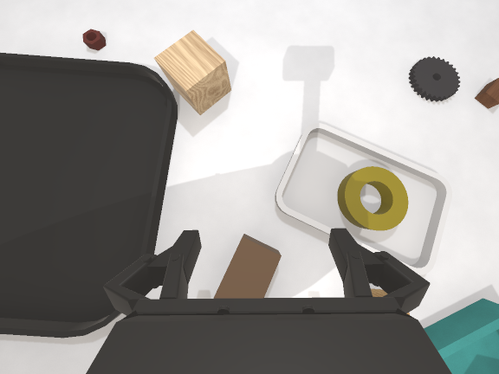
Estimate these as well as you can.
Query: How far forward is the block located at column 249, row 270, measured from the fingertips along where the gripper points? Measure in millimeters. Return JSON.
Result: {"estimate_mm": 21}
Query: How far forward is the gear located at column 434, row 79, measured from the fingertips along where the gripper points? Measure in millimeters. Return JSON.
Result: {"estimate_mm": 174}
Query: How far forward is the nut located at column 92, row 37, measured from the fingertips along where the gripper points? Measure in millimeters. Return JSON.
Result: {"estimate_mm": 190}
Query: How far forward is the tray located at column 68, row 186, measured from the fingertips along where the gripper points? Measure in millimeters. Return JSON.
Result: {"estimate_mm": 81}
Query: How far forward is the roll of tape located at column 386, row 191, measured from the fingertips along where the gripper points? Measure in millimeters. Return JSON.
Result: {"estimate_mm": 74}
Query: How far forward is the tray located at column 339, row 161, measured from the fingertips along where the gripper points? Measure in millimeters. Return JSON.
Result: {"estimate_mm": 105}
